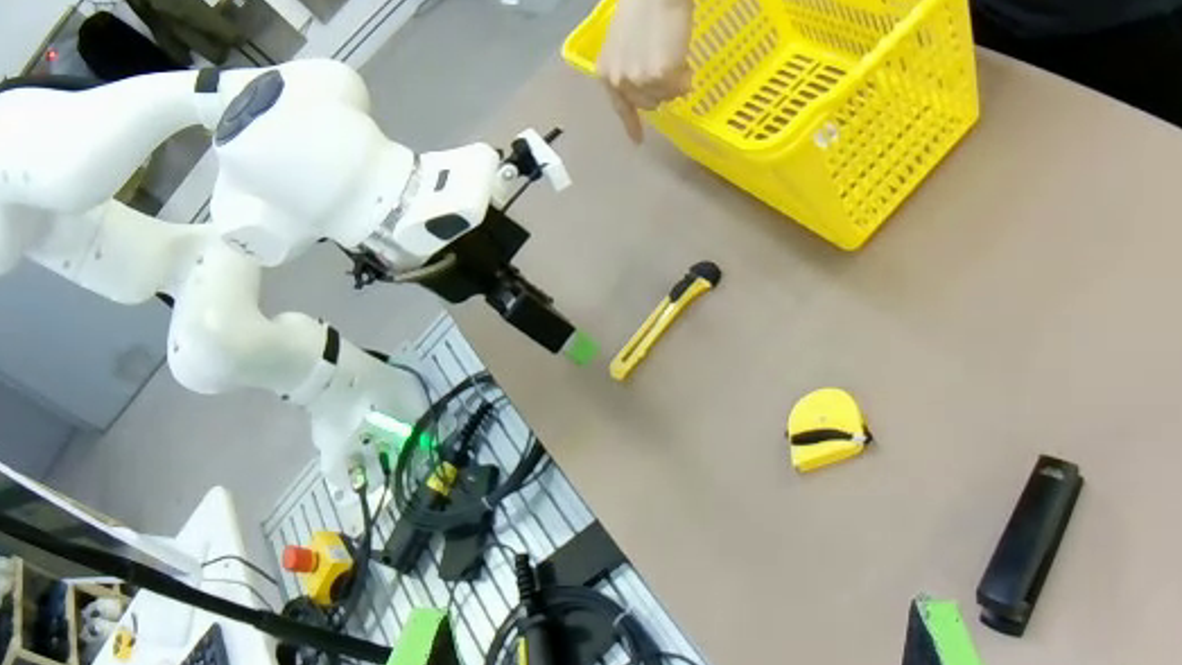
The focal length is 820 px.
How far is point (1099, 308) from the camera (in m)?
0.573
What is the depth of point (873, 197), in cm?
66.4
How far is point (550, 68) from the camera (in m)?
1.168
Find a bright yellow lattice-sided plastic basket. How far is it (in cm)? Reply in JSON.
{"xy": [900, 80], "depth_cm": 59.4}
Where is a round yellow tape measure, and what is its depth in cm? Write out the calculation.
Position in the image: (826, 430)
Opposite edges: (787, 440), (865, 414)
Span in pixels = sqrt((865 - 787)^2 + (440 - 414)^2) = 82 px
Actual span ≈ 6.4 cm
Depth = focal length * actual span / span in pixels = 820 * 6.4 / 82 = 64.0 cm
